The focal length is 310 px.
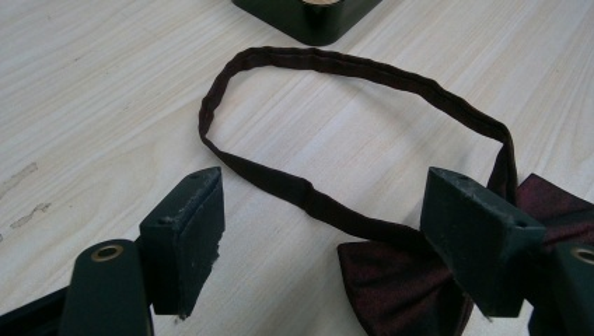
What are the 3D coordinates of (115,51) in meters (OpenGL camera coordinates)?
(-0.121, 0.078, -0.201)

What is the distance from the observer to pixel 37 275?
0.448 ft

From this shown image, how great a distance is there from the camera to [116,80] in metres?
0.190

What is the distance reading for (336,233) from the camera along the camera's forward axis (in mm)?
147

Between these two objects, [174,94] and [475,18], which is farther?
[475,18]

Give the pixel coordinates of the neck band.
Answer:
(336,66)

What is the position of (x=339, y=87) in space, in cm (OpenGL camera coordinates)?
(2.6, 5.0, -18.9)

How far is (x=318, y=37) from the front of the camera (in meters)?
0.197

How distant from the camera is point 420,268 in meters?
0.132

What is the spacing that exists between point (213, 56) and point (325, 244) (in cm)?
14.1

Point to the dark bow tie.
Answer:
[398, 280]

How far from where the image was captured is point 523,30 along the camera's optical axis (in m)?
0.216

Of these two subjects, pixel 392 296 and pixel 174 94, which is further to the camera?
pixel 174 94

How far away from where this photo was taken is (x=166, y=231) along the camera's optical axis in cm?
6.6

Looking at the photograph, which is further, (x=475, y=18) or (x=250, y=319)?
(x=475, y=18)

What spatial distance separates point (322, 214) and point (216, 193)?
0.070 meters

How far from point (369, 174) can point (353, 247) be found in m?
0.042

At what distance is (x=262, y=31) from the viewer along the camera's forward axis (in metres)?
0.211

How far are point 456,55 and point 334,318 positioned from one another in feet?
0.600
